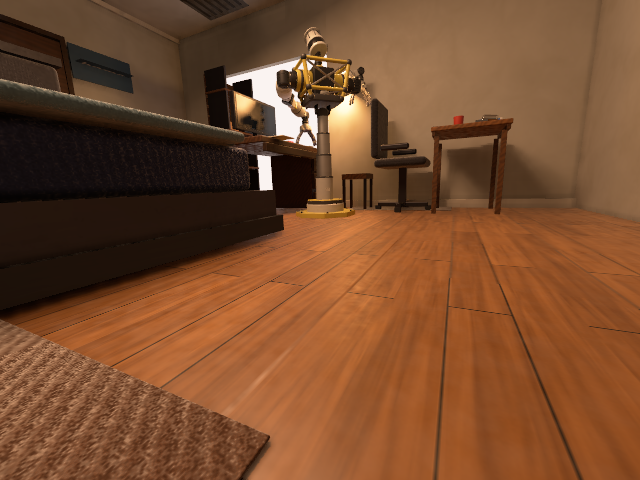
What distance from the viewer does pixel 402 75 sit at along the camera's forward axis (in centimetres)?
323.6

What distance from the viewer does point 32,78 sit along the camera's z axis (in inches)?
95.25

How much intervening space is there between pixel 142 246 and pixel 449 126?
2.494 m

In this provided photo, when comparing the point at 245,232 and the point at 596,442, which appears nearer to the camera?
the point at 596,442

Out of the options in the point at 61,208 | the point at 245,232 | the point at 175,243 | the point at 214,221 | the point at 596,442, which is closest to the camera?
the point at 596,442

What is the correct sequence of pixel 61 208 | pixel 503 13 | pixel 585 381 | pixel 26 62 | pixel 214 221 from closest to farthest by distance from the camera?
pixel 585 381 < pixel 61 208 < pixel 214 221 < pixel 26 62 < pixel 503 13

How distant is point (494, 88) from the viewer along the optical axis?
2.890 metres

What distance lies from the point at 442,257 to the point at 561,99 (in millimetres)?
2805

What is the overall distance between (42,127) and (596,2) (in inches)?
159.94

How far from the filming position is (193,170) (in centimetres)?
131.8

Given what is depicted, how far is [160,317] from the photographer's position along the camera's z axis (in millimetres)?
667

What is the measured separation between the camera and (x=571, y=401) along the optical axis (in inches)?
14.80

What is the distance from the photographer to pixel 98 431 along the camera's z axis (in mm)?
344

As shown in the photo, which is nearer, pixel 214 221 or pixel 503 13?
pixel 214 221

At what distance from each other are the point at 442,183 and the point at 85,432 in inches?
138.16

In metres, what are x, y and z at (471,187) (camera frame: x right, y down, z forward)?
(1.709, -0.592, 3.146)

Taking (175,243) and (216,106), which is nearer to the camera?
(175,243)

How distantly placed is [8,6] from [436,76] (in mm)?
4527

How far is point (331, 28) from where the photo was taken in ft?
11.417

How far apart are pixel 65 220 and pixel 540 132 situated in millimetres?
3703

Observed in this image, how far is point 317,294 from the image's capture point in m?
0.776

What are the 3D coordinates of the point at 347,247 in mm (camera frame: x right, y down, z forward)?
(133, 36, 1345)

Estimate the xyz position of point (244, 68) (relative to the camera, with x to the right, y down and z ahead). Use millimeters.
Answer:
(-1115, -2533, 4119)
